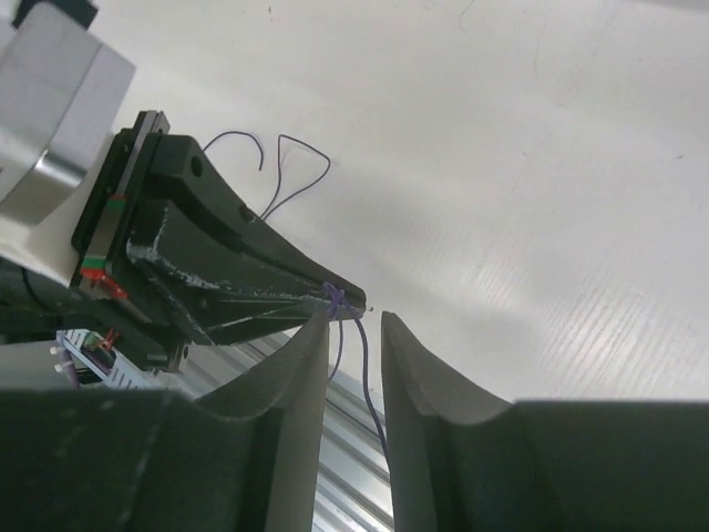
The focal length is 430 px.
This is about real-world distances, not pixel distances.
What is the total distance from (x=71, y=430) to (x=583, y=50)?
0.385 metres

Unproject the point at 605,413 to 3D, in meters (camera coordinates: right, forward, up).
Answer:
(0.019, 0.033, -0.011)

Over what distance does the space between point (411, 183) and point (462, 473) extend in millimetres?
337

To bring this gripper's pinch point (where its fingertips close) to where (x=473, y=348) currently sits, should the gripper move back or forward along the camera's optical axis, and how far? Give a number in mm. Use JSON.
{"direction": "forward", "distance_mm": 185}

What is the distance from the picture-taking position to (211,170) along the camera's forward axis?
0.543 ft

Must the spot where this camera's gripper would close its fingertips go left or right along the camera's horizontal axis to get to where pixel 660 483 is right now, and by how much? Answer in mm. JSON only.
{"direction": "right", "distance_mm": 22}

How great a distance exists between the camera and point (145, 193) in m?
0.149

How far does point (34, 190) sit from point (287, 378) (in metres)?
0.078

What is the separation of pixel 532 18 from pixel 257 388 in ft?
1.206

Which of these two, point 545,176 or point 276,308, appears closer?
point 276,308

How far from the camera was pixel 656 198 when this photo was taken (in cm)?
29.5

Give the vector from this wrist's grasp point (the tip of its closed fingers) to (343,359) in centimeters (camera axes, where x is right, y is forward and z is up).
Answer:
(-0.9, 22.5, -5.8)

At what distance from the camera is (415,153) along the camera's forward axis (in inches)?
14.18

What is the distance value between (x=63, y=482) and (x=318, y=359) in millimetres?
68

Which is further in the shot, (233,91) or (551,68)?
(233,91)

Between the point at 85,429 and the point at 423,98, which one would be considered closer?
the point at 85,429

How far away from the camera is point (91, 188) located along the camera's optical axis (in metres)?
0.143

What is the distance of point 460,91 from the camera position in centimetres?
34.9

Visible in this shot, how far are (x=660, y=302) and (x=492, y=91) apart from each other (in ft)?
0.646

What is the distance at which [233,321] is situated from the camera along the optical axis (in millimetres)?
211

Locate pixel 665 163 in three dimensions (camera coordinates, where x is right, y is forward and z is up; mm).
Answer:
(213, 294, 74)

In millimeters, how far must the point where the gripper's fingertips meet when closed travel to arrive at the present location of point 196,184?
75

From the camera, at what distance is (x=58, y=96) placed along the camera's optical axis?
0.096 metres

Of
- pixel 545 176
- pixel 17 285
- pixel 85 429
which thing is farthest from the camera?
pixel 545 176

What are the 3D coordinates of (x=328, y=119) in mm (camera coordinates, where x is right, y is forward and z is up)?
(-25, 393, 139)

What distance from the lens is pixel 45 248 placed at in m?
0.129

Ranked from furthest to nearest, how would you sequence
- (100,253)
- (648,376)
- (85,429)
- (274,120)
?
(274,120), (648,376), (100,253), (85,429)
